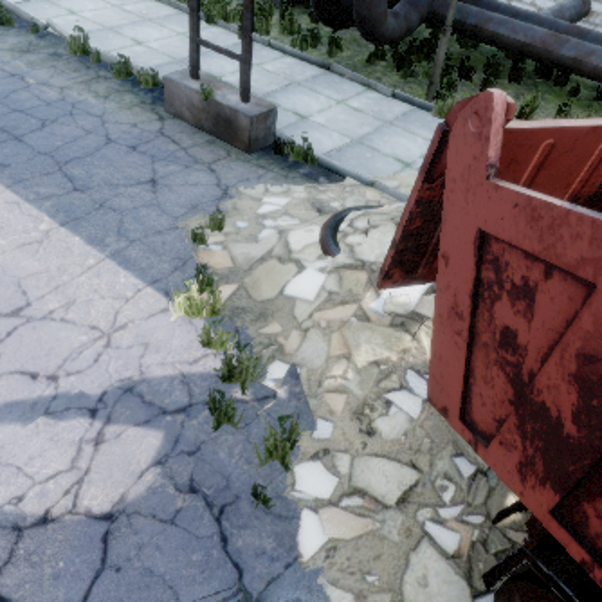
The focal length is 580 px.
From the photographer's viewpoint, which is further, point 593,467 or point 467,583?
point 467,583

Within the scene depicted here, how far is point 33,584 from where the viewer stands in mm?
3930

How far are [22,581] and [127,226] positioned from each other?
389cm

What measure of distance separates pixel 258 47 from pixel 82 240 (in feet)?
22.6

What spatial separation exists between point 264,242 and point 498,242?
4073 millimetres

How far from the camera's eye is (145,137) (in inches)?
327

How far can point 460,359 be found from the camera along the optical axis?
316 centimetres

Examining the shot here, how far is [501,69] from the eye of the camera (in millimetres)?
12211

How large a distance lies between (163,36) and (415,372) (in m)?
9.49

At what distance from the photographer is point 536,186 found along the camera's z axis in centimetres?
369

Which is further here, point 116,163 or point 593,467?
point 116,163

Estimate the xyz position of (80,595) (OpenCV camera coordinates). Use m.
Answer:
(-1.40, 1.87, 3.90)

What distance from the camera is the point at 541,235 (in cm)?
239

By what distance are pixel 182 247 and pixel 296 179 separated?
214cm

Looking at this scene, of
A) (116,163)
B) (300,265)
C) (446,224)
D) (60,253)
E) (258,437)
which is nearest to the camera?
(446,224)

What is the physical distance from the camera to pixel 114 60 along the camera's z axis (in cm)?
996

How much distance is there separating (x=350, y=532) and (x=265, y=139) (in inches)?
229

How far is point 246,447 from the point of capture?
473 cm

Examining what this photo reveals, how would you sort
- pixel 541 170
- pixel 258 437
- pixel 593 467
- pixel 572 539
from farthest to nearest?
pixel 258 437, pixel 541 170, pixel 572 539, pixel 593 467

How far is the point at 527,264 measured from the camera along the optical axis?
2.56 metres

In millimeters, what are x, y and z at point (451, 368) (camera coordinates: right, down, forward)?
(863, 375, 3266)

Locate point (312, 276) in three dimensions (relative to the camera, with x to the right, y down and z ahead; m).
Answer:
(0.13, -0.26, 5.66)

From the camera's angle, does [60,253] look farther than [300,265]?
Yes
